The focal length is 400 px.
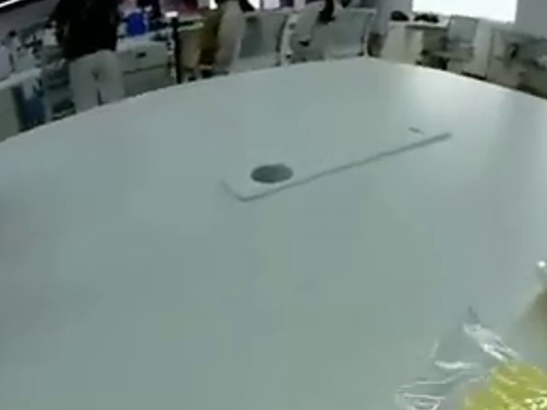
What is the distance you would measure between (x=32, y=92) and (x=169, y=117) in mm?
2635

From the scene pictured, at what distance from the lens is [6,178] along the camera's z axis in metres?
0.49

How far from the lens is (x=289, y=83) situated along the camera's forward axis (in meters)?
0.79

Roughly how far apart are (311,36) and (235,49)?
901 millimetres

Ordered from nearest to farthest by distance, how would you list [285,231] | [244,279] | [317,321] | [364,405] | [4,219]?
[364,405]
[317,321]
[244,279]
[285,231]
[4,219]

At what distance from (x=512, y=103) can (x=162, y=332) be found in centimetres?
71.7

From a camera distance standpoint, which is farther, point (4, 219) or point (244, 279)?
point (4, 219)

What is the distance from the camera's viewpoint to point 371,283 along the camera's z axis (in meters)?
0.23

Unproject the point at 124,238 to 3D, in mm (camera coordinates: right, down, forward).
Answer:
(-121, 24, 305)

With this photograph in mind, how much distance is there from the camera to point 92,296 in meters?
0.24

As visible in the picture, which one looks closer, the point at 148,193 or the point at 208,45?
the point at 148,193

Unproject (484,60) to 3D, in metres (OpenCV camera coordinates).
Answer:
(2.717, -2.035, 4.551)

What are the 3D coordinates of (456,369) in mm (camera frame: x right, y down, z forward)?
(88, 80, 167)

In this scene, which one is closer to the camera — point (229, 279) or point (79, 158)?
point (229, 279)

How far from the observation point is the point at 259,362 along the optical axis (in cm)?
18.7

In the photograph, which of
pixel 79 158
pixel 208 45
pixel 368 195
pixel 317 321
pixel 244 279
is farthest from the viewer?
pixel 208 45

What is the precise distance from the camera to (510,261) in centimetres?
23.7

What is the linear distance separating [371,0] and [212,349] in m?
3.66

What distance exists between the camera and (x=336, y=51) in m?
2.93

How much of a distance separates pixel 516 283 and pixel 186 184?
0.984ft

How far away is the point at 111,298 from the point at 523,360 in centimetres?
24.9

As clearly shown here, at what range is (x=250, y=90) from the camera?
2.452 feet

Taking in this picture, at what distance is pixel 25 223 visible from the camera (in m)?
0.35
